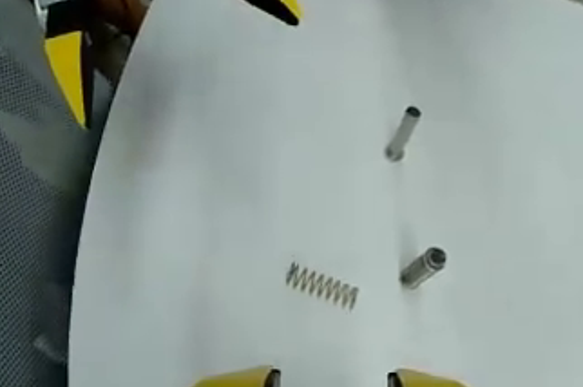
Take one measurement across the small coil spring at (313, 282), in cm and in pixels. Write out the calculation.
Physical span ≈ 5.2 cm
Edges: (289, 273), (356, 300)
Apparent span = √((356 − 289)² + (300 − 273)²) = 72 px
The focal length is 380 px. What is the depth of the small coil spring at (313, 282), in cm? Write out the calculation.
Depth = focal length × physical span / apparent span = 380 × 5.2 / 72 = 27.4 cm
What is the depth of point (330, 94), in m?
0.343
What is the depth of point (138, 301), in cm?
24.8
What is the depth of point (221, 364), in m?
0.239
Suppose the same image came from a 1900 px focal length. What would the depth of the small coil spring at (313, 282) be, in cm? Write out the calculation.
Depth = focal length × physical span / apparent span = 1900 × 5.2 / 72 = 137.2 cm
